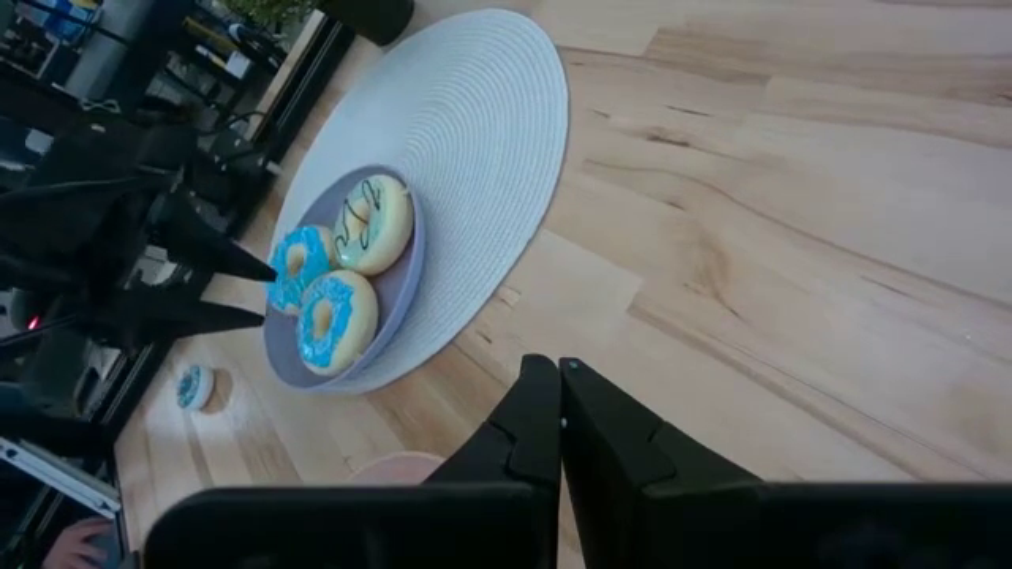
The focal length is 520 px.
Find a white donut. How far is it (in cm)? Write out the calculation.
Position in the image: (339, 316)
Endpoints: (337, 271), (337, 373)
Apparent size = 373 - 271 = 102 px
Real size ≈ 7.9 cm
Distance from the camera = focal length · real size / apparent size = 520 · 7.9 / 102 = 40.3 cm
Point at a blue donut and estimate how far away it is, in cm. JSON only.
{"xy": [304, 260], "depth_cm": 44.4}
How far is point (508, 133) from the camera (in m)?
0.390
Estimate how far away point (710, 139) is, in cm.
28.7
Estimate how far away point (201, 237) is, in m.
0.328
